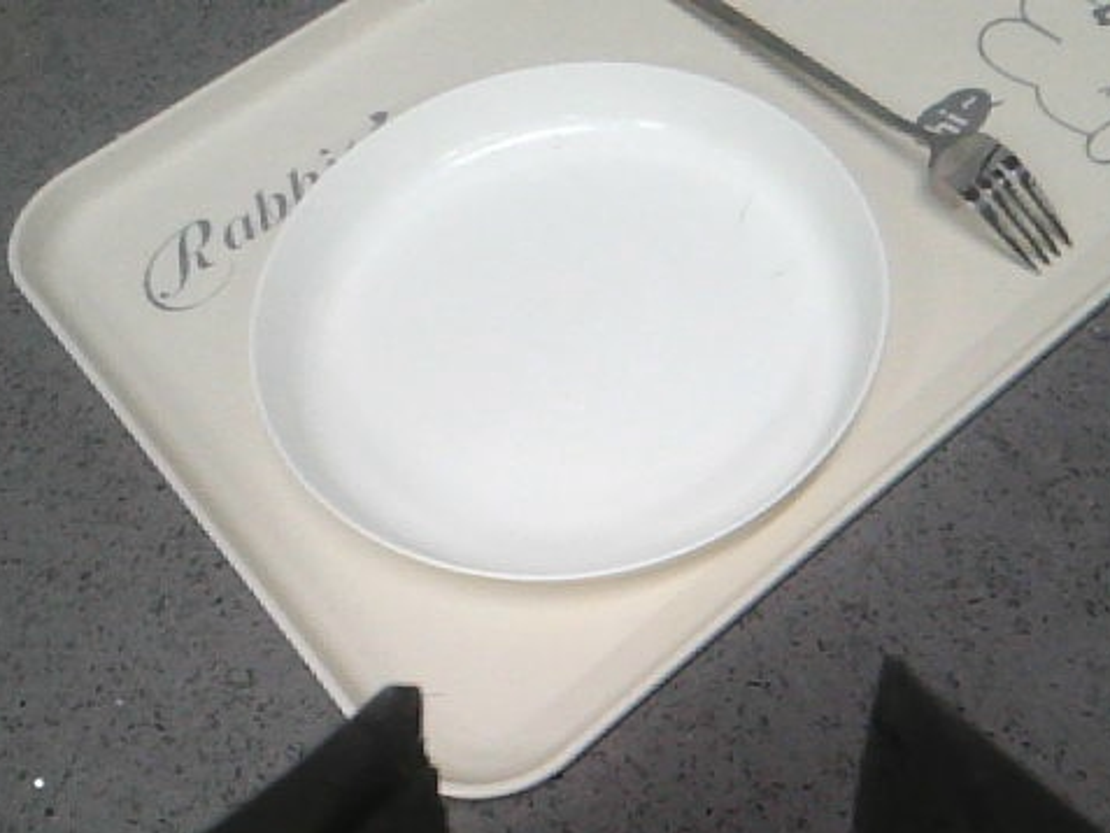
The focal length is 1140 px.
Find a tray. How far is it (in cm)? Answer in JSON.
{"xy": [138, 250], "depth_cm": 37.6}
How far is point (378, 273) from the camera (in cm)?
36.1
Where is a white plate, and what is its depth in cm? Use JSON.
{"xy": [568, 324], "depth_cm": 34.6}
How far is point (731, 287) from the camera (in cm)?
34.7
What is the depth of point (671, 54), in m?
0.399
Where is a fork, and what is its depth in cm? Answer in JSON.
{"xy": [987, 175], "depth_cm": 34.2}
